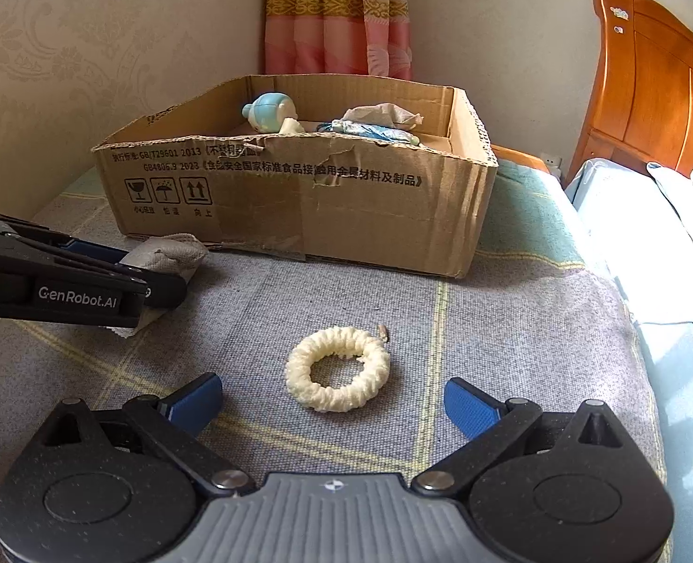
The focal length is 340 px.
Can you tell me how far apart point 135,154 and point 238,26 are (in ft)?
2.043

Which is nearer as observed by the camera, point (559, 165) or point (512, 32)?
point (512, 32)

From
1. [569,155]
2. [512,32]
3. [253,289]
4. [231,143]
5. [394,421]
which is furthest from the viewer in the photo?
[569,155]

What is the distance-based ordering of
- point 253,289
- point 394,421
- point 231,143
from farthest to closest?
point 253,289 → point 231,143 → point 394,421

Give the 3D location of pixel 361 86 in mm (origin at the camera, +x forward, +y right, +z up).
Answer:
(349, 19, 220)

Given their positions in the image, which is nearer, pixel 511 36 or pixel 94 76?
pixel 94 76

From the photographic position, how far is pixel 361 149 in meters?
0.157

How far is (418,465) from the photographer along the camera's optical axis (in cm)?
12.7

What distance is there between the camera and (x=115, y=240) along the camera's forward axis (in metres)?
0.230

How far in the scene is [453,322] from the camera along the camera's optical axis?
18.5cm

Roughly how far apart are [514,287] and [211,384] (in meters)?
0.183

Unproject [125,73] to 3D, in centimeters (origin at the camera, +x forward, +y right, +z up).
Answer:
(35.6, -30.7, 30.2)

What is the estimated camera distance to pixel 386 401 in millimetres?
150

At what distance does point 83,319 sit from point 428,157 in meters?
0.158

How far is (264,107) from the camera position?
308 millimetres

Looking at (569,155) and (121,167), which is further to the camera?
(569,155)

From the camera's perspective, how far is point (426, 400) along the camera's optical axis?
5.92 inches

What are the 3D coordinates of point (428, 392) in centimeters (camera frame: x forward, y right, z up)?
(15.3, 3.8, -5.1)

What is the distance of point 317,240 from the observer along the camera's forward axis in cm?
20.0

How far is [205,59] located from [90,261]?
597 mm

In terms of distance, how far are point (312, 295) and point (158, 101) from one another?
47.8cm

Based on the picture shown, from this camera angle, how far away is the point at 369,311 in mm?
190

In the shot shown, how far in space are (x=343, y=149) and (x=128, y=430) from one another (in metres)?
0.145
